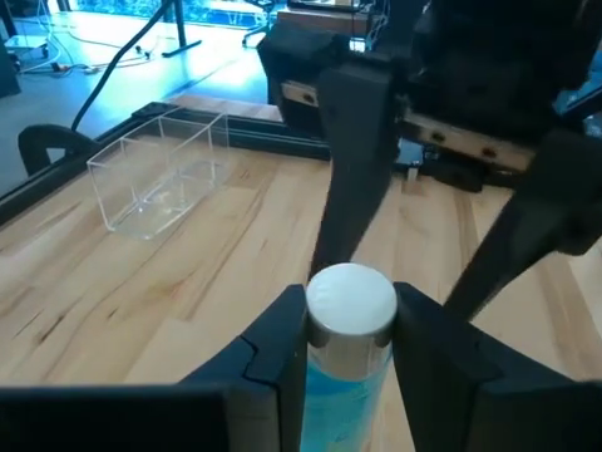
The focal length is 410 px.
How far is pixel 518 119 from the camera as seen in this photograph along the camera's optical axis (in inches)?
5.48

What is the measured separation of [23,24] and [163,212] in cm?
482.1

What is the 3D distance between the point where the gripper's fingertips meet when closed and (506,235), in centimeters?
5.2

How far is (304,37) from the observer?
158 millimetres

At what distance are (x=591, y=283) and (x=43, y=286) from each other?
508 millimetres

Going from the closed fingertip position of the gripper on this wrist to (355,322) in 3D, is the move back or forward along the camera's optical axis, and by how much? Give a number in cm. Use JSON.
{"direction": "back", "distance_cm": 1.8}

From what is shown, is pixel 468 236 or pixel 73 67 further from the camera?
pixel 73 67

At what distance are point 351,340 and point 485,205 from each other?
1.504ft

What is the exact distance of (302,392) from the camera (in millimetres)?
86

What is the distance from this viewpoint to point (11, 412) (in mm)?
36

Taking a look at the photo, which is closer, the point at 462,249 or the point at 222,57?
the point at 462,249

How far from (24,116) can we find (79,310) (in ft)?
10.408

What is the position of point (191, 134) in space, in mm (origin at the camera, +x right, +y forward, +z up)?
(-163, 612, 135)

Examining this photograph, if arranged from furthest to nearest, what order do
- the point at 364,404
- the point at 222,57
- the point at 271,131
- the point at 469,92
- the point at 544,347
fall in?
the point at 222,57, the point at 271,131, the point at 544,347, the point at 469,92, the point at 364,404

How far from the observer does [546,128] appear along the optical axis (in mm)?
136

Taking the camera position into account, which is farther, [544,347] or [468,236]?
[468,236]

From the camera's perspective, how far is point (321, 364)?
0.328ft

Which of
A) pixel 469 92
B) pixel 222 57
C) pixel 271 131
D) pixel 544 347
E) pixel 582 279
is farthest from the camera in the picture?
pixel 222 57

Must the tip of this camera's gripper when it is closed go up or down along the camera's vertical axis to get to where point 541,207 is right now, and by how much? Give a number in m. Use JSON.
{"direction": "up", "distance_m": 0.026}

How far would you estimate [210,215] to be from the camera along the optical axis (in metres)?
0.457

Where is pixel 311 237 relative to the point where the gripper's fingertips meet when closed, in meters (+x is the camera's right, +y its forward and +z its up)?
(-0.002, 0.320, 0.008)

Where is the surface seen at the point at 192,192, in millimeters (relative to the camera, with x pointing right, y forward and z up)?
(-129, 491, 40)

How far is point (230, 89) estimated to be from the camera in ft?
10.460

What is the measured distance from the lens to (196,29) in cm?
455.6

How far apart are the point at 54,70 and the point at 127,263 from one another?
4038 millimetres

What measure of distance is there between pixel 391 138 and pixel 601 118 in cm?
239.6

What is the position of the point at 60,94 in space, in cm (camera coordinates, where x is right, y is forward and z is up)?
(-187.6, 322.2, 102.5)
